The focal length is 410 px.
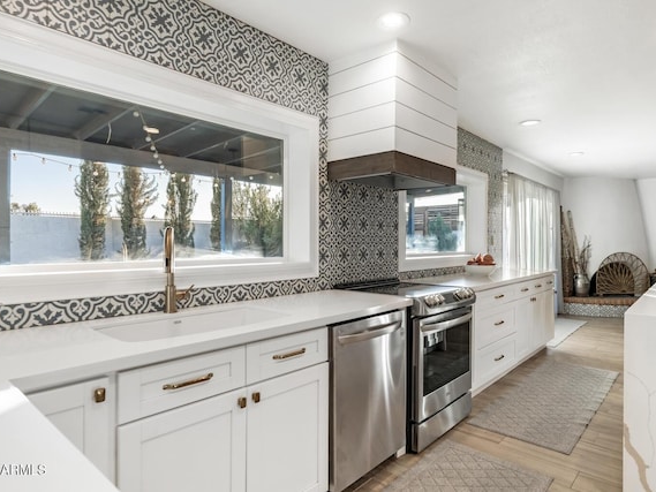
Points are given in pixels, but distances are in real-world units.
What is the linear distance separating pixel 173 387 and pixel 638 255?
8.58 metres

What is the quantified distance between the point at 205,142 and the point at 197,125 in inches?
4.0

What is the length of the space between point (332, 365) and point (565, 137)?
13.7 ft

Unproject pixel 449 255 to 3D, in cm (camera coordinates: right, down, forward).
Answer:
(130, 10, 441)

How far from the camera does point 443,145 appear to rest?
2.90 m

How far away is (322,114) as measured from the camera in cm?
271

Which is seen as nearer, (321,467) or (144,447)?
(144,447)

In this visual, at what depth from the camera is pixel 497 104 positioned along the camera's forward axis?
3.52 m

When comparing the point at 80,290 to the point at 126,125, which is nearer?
the point at 80,290

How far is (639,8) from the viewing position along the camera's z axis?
2.08 metres

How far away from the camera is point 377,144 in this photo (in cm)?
249

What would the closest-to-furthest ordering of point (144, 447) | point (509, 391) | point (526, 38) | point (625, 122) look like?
point (144, 447), point (526, 38), point (509, 391), point (625, 122)

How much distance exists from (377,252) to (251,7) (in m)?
1.80

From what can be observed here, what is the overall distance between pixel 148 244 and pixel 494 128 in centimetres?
362

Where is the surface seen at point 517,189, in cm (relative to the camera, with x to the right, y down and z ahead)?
(257, -77, 555)

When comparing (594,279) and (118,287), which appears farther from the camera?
(594,279)

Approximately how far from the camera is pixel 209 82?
6.92ft

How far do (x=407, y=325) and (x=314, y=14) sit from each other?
69.4 inches

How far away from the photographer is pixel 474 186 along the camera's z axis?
4705mm

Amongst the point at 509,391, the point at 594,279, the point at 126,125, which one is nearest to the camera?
the point at 126,125

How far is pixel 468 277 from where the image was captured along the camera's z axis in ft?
12.8

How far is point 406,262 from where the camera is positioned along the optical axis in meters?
3.47

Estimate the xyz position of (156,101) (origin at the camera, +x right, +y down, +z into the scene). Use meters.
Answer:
(-0.86, -0.73, 2.08)
